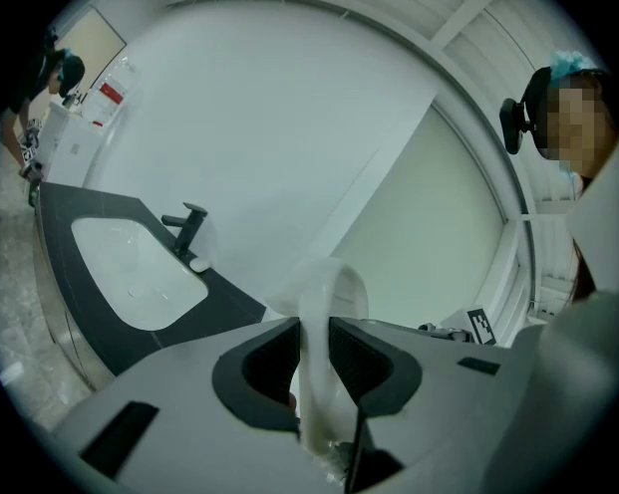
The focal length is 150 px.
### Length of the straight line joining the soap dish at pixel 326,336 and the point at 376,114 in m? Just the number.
0.854

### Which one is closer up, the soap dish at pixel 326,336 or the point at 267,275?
soap dish at pixel 326,336

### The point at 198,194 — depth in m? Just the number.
0.486

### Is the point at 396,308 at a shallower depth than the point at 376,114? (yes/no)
No.

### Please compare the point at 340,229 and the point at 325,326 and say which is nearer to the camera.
point at 325,326

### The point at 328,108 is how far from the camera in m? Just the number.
0.498

